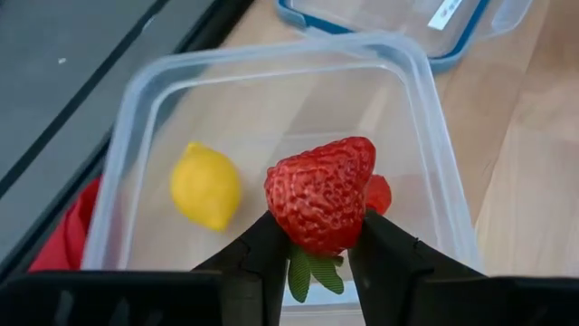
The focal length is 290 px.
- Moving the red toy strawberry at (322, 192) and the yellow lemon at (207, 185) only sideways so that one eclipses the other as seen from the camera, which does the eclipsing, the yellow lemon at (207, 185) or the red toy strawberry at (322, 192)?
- the red toy strawberry
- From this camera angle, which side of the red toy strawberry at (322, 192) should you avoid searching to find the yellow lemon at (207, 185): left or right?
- right
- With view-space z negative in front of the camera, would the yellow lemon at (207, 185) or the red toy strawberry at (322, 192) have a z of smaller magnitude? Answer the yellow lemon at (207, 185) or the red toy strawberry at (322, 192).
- the red toy strawberry
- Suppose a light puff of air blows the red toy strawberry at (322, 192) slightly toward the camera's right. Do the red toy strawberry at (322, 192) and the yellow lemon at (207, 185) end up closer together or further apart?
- further apart
